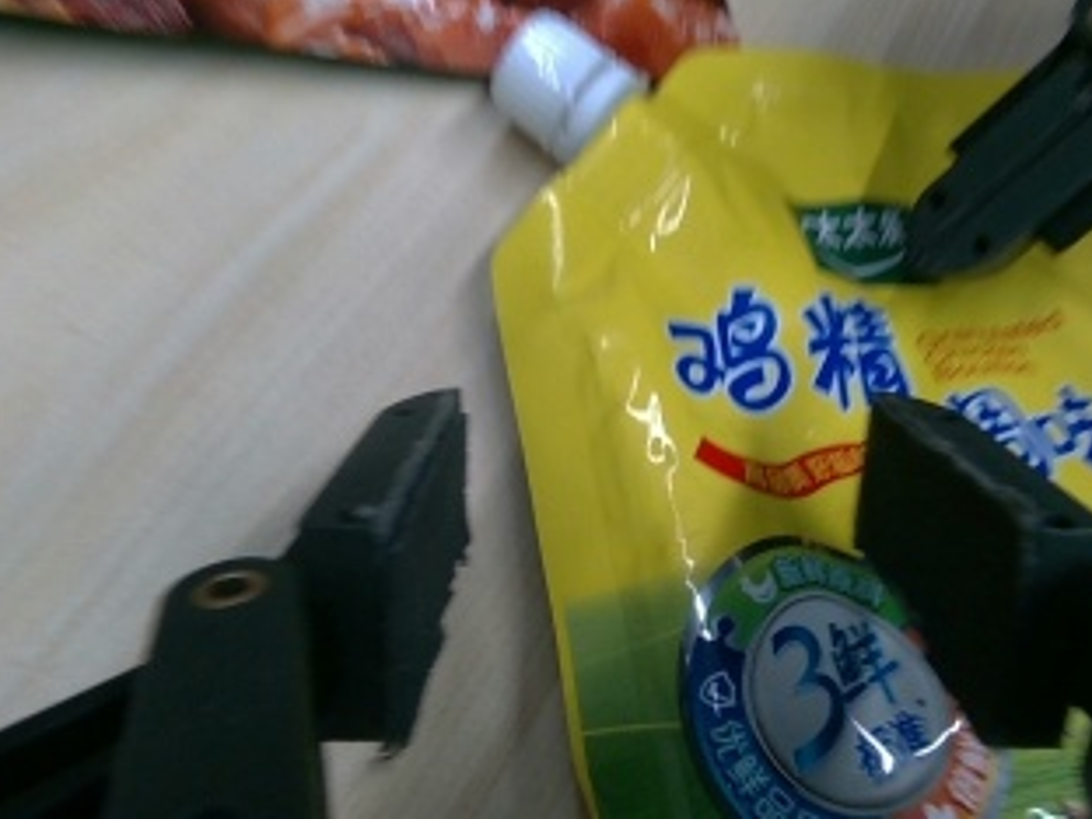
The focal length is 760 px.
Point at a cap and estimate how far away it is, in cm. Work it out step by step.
Pixel: (565, 82)
Edges: (523, 132), (595, 42)
Span in the image = √((595 − 523)² + (132 − 42)²) = 115 px
Actual span ≈ 2.0 cm
Distance from the camera = focal length × actual span / span in the image = 760 × 2.0 / 115 = 13.2 cm
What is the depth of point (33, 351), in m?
0.115
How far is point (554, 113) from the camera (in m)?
0.132
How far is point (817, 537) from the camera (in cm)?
9.9
